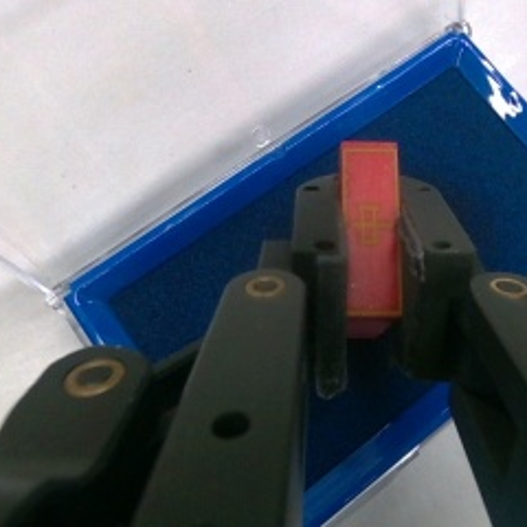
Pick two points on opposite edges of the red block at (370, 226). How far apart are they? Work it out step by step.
Real size ≈ 4.2 cm
Endpoints: (369, 143), (373, 334)
Apparent size = √((373 − 369)² + (334 − 143)²) = 191 px
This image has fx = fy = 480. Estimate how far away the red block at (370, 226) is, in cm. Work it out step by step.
Distance from the camera = focal length × real size / apparent size = 480 × 4.2 / 191 = 10.6 cm
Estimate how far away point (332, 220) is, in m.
0.097
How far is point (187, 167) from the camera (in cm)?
14.4
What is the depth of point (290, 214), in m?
0.126
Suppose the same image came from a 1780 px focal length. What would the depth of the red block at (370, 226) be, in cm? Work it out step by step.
Distance from the camera = focal length × real size / apparent size = 1780 × 4.2 / 191 = 39.1 cm
